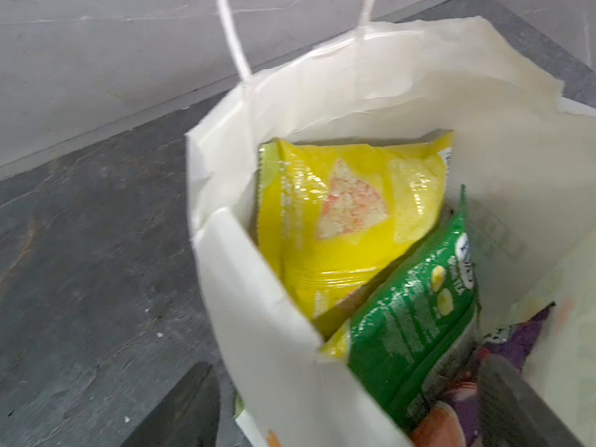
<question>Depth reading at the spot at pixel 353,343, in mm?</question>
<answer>217 mm</answer>
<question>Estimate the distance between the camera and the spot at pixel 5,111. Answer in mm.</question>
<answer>416 mm</answer>
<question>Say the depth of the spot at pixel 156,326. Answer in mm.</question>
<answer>371 mm</answer>
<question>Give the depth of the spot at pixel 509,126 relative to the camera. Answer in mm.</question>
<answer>221 mm</answer>
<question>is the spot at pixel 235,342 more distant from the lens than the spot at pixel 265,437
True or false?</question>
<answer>False</answer>
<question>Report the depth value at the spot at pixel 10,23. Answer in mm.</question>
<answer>360 mm</answer>
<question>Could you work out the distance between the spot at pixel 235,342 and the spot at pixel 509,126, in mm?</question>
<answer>191 mm</answer>
